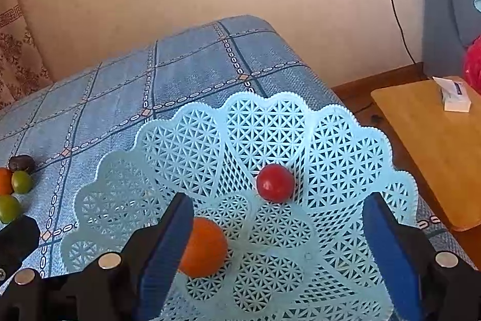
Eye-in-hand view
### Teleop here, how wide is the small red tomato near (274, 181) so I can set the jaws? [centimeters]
About 2.7 cm

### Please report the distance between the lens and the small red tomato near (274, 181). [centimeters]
About 21.9 cm

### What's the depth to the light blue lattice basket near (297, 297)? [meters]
About 0.169 m

